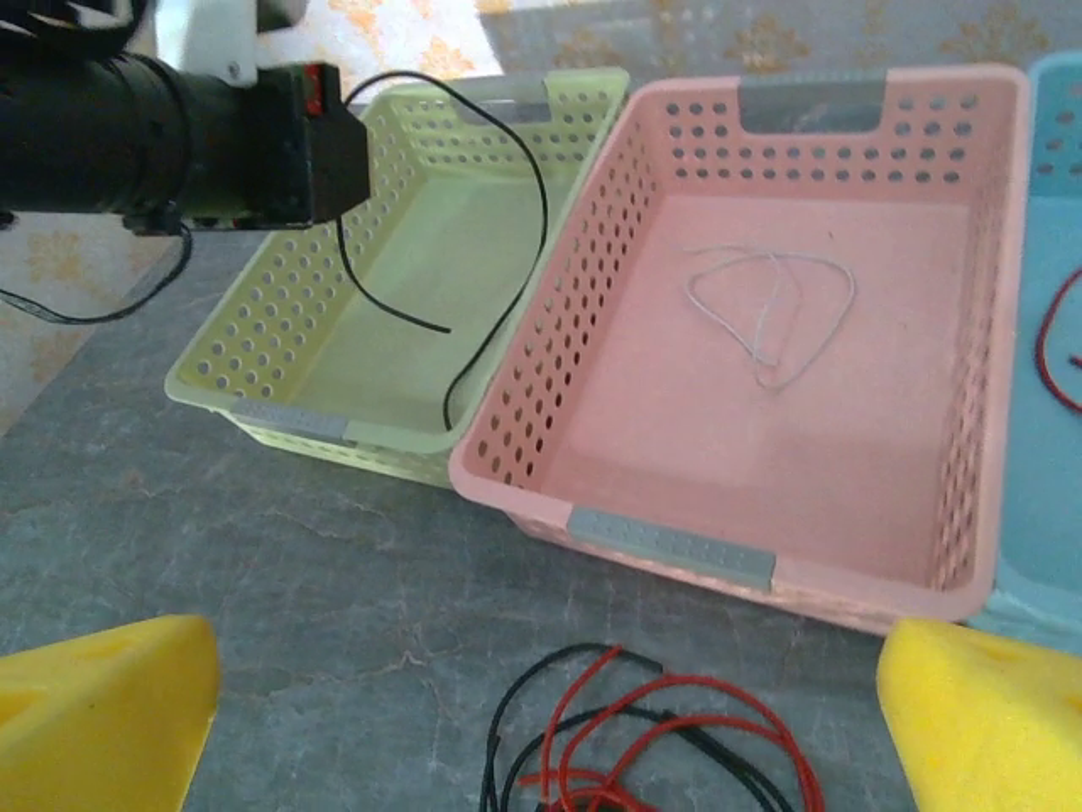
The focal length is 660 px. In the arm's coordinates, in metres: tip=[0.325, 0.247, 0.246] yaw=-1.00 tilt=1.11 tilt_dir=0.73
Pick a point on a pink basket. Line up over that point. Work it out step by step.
Pink basket: pixel (832, 498)
Spot straight below the gripper: (714, 799)
Offset right in the picture ≈ 0.075 m
Offset up in the picture ≈ 0.124 m
Picture right, in the arm's axes = (cos(yaw), sin(yaw)) = (cos(-1.00), sin(-1.00)) = (0.540, -0.841)
Picture up, in the arm's axes = (-sin(yaw), cos(yaw)) = (0.841, 0.540)
Move = offset right · picture right + offset up · picture up = 0.075 · (0.540, -0.841) + 0.124 · (0.841, 0.540) = (0.145, 0.004) m
Goal = tip + move = (0.325, 0.247) + (0.145, 0.004) = (0.470, 0.251) m
Length of the move = √(0.145² + 0.004²) = 0.145 m
Lined up to begin with (within 0.02 m)? 0.145 ≥ 0.02, so no
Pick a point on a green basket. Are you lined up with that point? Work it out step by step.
Green basket: pixel (328, 379)
Spot straight below the gripper: (714, 799)
Offset right in the picture ≈ -0.228 m
Offset up in the picture ≈ 0.259 m
Picture right, in the arm's axes = (cos(yaw), sin(yaw)) = (cos(-1.00), sin(-1.00)) = (0.540, -0.841)
Picture up, in the arm's axes = (-sin(yaw), cos(yaw)) = (0.841, 0.540)
Move = offset right · picture right + offset up · picture up = -0.228 · (0.540, -0.841) + 0.259 · (0.841, 0.540) = (0.095, 0.332) m
Goal = tip + move = (0.325, 0.247) + (0.095, 0.332) = (0.420, 0.579) m
Length of the move = √(0.095² + 0.332²) = 0.345 m
Lined up (within 0.02 m)? 0.345 ≥ 0.02, so no
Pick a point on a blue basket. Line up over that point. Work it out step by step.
Blue basket: pixel (1035, 604)
Spot straight below the gripper: (714, 799)
Offset right in the picture ≈ 0.112 m
Offset up in the picture ≈ 0.042 m
Picture right, in the arm's axes = (cos(yaw), sin(yaw)) = (cos(-1.00), sin(-1.00)) = (0.540, -0.841)
Picture up, in the arm's axes = (-sin(yaw), cos(yaw)) = (0.841, 0.540)
Move = offset right · picture right + offset up · picture up = 0.112 · (0.540, -0.841) + 0.042 · (0.841, 0.540) = (0.096, -0.072) m
Goal = tip + move = (0.325, 0.247) + (0.096, -0.072) = (0.421, 0.175) m
Length of the move = √(0.096² + (-0.072)²) = 0.120 m
Lined up to begin with (within 0.02 m)? 0.120 ≥ 0.02, so no
